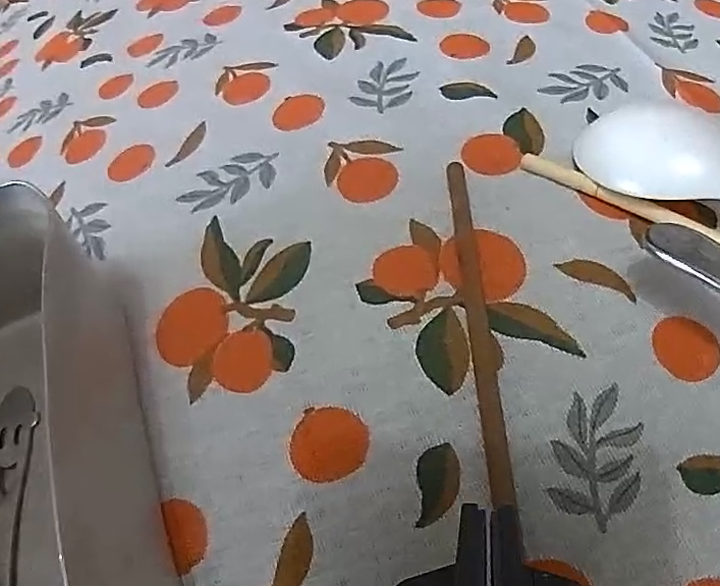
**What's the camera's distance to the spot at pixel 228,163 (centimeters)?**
22.9 centimeters.

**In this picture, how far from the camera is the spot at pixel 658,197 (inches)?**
Estimated at 6.9 inches.

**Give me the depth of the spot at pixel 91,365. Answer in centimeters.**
It's roughly 14.6 centimeters from the lens.

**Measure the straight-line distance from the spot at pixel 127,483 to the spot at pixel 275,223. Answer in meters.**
Close to 0.098 meters.

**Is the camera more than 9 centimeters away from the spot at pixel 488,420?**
yes

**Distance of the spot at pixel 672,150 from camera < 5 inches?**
no

